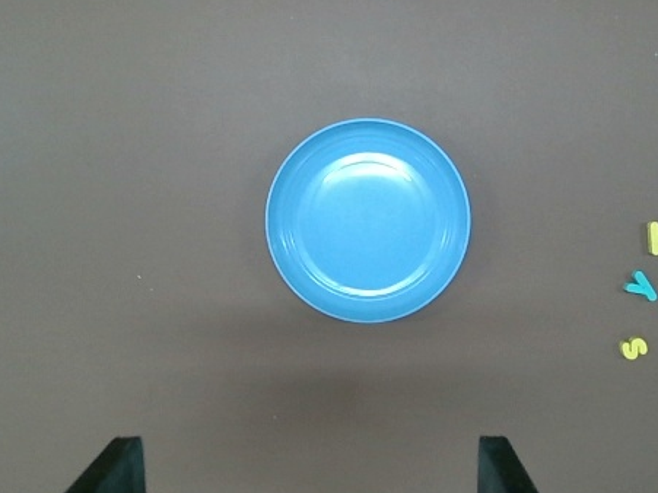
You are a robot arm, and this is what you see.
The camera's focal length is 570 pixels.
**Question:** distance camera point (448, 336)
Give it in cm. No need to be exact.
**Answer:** 58 cm

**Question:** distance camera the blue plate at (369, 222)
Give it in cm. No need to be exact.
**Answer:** 56 cm

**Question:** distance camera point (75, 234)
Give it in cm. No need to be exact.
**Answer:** 59 cm

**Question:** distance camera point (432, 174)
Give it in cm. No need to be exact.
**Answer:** 55 cm

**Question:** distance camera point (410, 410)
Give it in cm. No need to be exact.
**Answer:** 59 cm

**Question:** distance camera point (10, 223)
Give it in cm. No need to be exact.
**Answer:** 59 cm

